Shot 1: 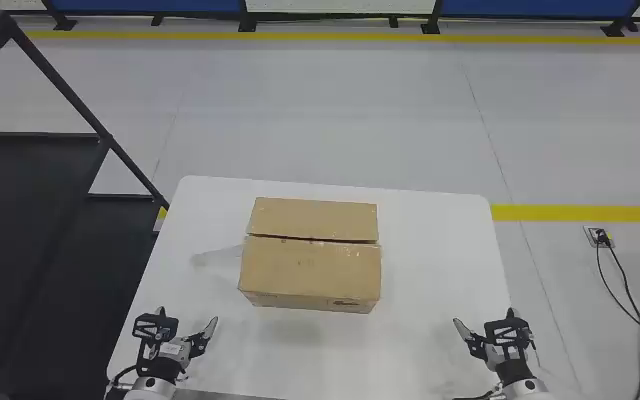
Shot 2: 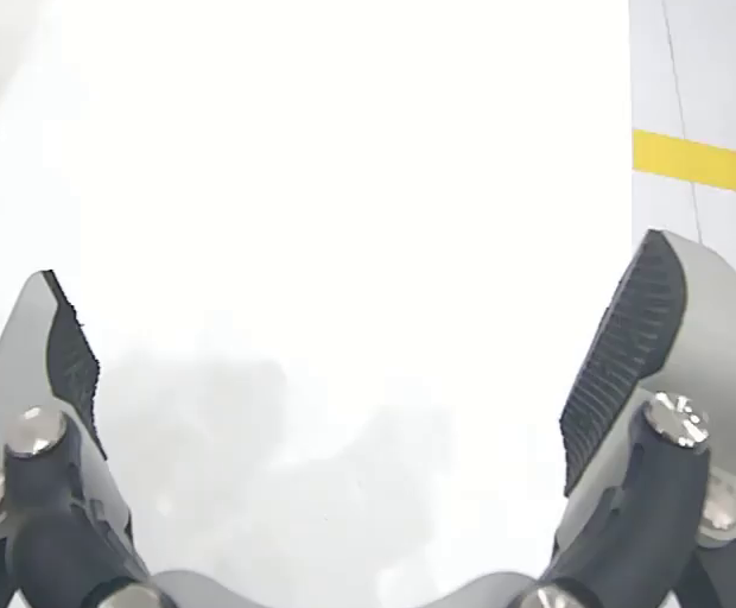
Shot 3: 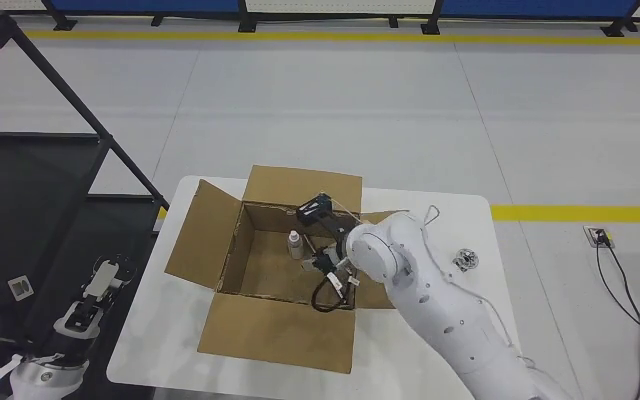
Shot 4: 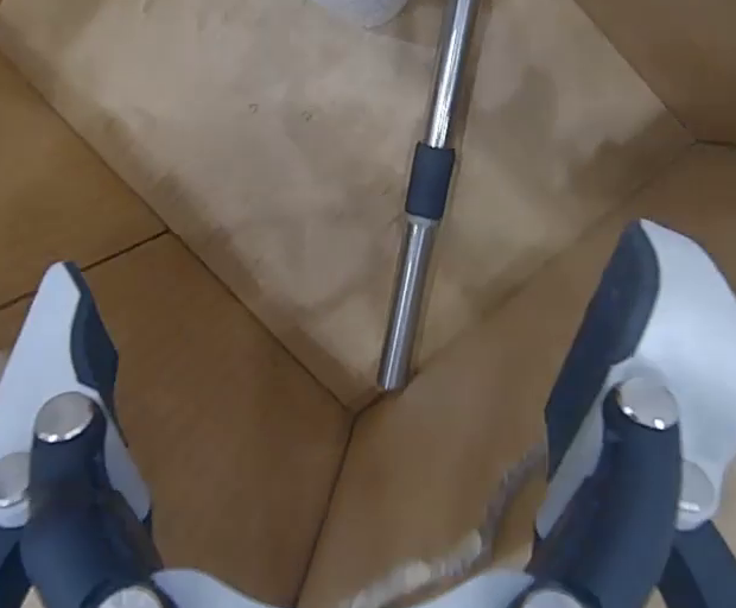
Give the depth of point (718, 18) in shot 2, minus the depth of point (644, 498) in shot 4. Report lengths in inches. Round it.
45
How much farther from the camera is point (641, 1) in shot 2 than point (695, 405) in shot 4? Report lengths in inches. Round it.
44
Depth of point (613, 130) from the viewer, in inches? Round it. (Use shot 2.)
11
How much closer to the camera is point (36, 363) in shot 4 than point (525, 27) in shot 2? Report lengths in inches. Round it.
8
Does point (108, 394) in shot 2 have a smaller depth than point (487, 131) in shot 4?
Yes.
